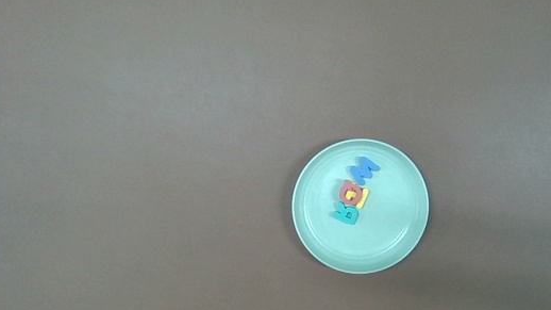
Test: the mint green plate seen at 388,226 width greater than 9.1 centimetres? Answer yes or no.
Yes

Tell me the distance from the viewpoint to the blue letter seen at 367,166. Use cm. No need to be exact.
It's roughly 61 centimetres from the lens.

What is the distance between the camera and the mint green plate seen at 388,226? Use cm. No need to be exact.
The camera is 62 centimetres from the mint green plate seen at 388,226.

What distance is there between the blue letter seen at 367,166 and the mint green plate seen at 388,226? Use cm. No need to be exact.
Looks like 10 centimetres.

